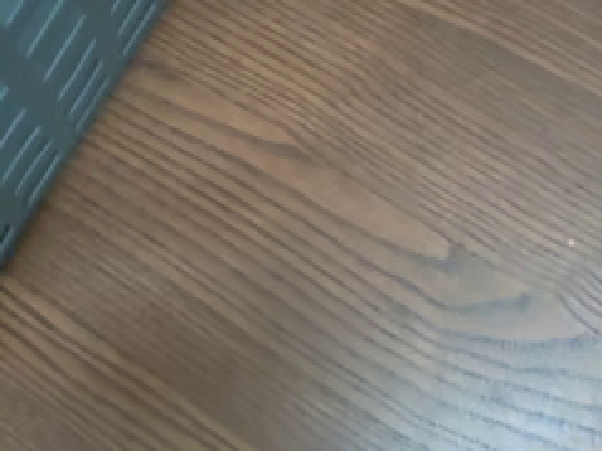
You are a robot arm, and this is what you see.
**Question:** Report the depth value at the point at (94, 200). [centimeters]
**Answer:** ~38.0 centimeters

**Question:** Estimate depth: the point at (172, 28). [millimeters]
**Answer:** ~397 millimeters

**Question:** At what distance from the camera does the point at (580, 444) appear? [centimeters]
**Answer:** ~36.5 centimeters

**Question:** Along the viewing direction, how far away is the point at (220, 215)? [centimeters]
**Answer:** ~38.0 centimeters

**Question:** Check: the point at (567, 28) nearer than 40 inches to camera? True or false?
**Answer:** True

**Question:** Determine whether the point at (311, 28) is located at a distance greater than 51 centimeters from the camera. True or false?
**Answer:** False

